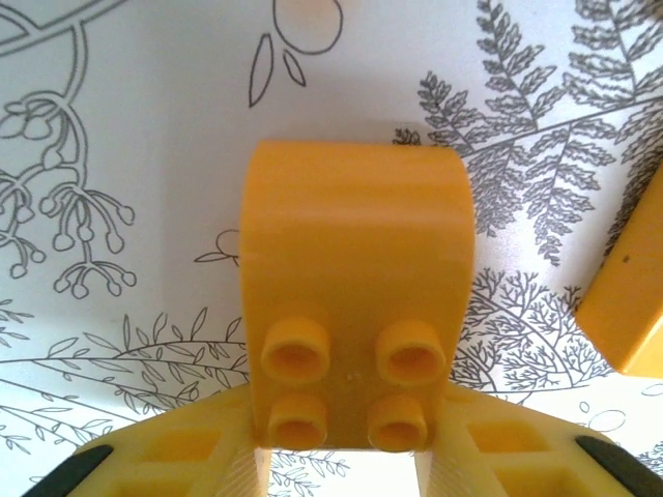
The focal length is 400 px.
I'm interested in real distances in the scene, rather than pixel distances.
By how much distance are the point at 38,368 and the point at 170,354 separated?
3.0 centimetres

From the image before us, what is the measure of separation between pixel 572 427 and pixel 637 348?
0.017m

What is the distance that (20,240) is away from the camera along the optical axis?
0.072 m

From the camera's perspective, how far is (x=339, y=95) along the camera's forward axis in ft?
0.198

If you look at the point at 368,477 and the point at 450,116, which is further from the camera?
the point at 368,477

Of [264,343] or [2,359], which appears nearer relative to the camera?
[264,343]

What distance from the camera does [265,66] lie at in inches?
2.28

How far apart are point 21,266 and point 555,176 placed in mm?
97

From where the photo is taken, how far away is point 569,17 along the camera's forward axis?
0.055 m

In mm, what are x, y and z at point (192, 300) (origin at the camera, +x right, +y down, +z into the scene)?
(-28, 10, 79)

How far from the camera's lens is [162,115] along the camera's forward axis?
0.061m

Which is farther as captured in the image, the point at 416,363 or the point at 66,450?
the point at 66,450

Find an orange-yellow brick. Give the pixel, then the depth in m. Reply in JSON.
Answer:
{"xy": [357, 259], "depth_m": 0.055}

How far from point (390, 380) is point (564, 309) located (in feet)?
0.145

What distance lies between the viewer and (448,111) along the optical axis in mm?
62

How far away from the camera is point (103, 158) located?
6.4 cm

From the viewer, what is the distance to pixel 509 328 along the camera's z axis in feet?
0.277

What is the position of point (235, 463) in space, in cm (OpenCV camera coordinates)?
(-1.6, 3.4, 6.3)
